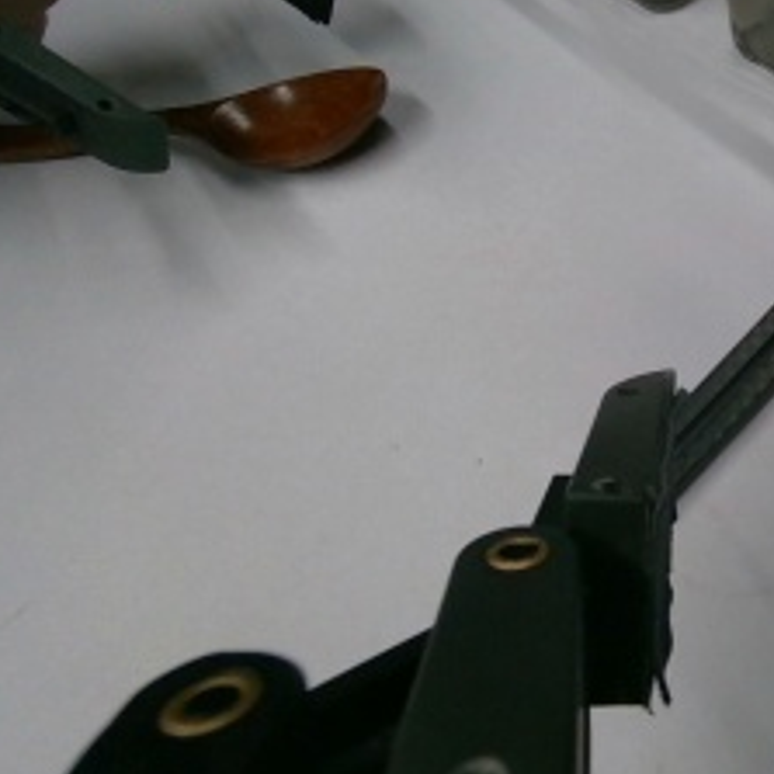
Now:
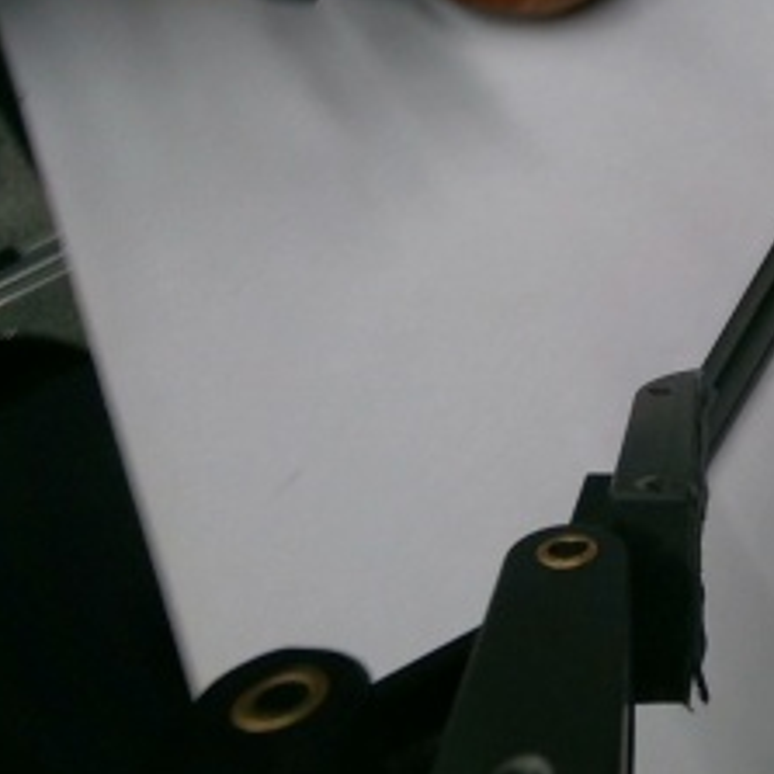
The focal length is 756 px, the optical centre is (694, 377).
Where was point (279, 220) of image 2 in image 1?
[58, 364]
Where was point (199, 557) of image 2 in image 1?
out of view
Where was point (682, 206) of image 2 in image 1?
[416, 316]
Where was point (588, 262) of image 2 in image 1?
[328, 374]
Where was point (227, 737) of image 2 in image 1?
on the gripper
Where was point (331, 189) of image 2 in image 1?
[111, 331]
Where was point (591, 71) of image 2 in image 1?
[355, 205]
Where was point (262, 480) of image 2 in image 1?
out of view
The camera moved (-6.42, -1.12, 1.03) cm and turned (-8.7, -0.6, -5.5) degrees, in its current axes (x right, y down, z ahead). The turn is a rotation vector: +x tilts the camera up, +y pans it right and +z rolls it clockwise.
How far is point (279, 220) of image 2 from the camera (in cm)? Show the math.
In image 1: (58, 364)
Lens distortion: too large to triangulate
Depth ~ 19.5 cm
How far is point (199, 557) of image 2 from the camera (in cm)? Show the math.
In image 1: out of view, so can't triangulate
Depth ~ 15.9 cm
